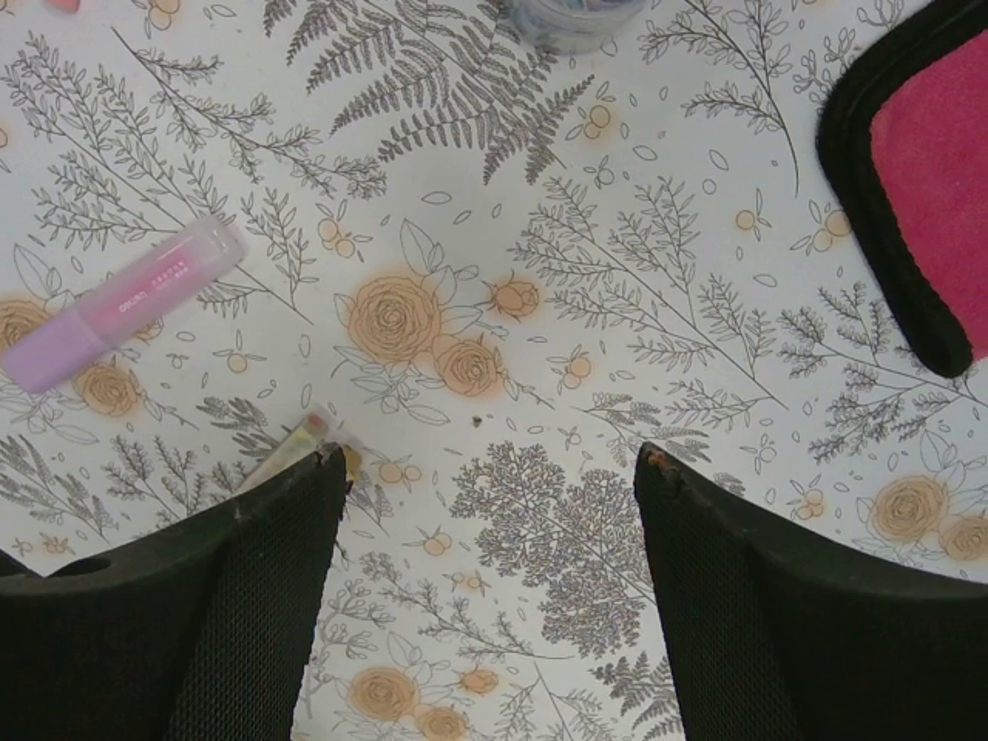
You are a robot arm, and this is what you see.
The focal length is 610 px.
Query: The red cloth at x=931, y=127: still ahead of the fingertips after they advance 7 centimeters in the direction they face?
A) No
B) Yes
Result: B
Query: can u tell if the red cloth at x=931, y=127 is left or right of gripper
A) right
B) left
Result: A
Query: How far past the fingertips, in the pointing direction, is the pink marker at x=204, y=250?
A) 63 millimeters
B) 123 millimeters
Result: B
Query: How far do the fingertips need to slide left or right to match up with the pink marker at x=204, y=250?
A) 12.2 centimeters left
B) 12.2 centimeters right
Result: A
